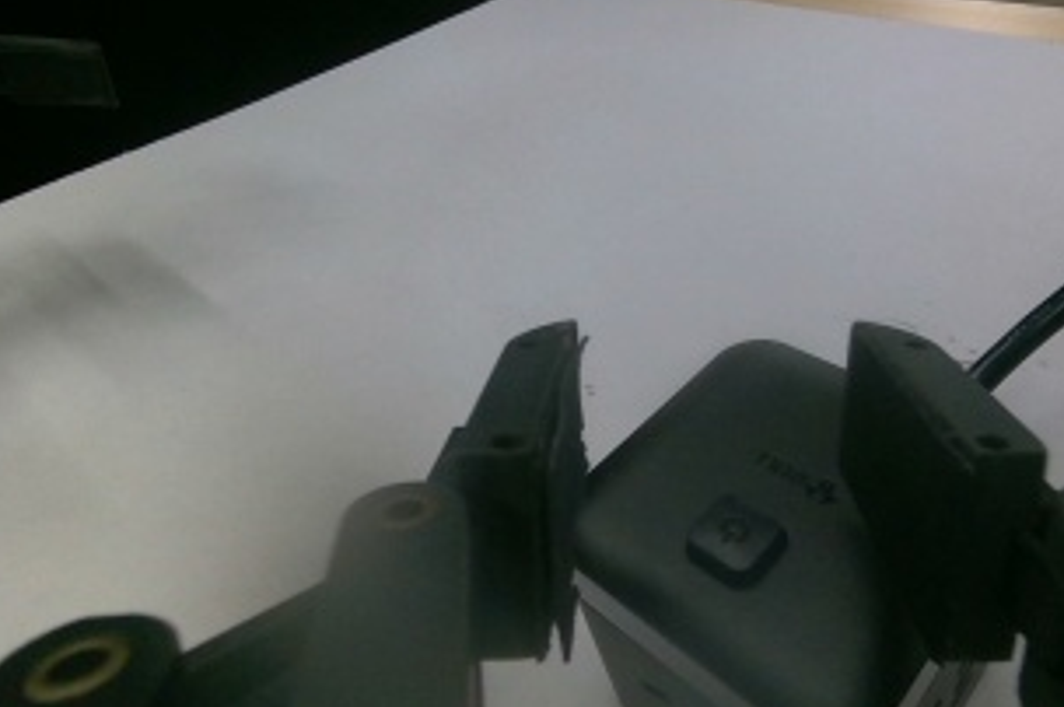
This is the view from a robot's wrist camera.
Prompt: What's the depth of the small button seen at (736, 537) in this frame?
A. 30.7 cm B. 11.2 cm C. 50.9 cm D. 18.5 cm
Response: B. 11.2 cm

